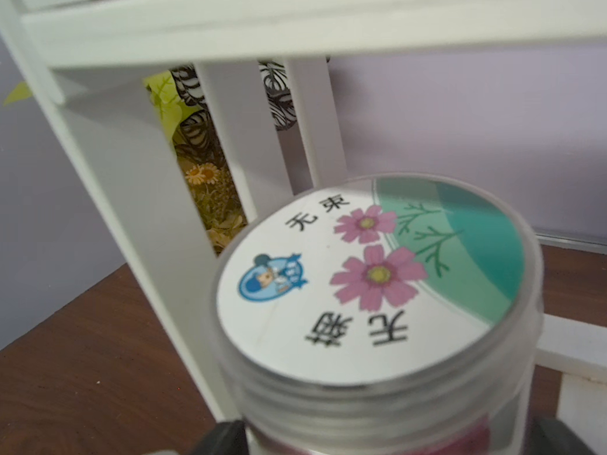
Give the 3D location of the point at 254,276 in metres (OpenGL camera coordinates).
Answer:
(-0.011, -0.012, -0.104)

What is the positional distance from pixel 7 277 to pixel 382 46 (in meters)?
0.612

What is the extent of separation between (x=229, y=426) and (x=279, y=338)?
0.025 meters

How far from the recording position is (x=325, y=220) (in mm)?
117

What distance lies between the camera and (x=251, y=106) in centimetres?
13.5

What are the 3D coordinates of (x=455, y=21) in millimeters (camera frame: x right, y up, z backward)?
(18, 23, -44)

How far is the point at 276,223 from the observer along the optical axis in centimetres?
12.1

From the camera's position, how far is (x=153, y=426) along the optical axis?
1.233 feet

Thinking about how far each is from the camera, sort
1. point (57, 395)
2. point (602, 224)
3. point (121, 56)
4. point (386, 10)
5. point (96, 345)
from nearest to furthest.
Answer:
point (386, 10)
point (121, 56)
point (602, 224)
point (57, 395)
point (96, 345)

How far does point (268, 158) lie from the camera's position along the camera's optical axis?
0.144m

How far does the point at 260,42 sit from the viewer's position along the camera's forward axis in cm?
6.0

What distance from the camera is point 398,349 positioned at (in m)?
0.075

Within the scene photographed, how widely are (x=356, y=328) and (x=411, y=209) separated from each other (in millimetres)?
43

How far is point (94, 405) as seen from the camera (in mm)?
419

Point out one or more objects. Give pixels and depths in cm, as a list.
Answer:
- seed container (376, 280): 9.2 cm

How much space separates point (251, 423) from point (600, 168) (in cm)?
44.6

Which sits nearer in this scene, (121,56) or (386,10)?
(386,10)

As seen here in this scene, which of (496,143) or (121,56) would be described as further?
(496,143)
